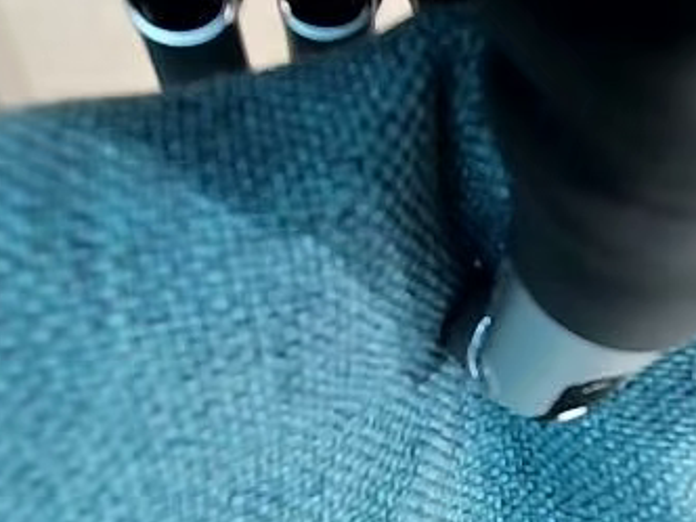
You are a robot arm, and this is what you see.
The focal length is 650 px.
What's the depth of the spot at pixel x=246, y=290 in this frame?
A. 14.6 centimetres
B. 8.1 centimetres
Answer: B.
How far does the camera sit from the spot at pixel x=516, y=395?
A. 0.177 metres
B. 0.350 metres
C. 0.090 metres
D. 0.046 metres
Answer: C.
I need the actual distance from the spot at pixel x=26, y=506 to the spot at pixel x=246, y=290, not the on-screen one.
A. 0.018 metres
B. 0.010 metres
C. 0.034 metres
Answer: C.
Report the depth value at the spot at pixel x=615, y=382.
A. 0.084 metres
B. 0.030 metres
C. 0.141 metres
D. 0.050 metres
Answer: A.
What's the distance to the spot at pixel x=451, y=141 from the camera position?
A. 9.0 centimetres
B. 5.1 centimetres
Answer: A.
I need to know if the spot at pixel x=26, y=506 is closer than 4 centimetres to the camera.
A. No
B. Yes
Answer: A.
